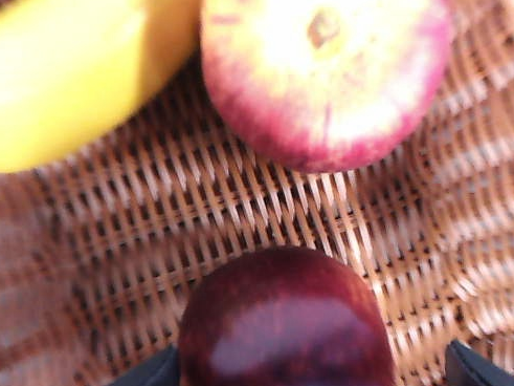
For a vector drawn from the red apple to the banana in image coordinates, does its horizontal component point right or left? left
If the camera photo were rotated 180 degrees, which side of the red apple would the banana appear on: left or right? right
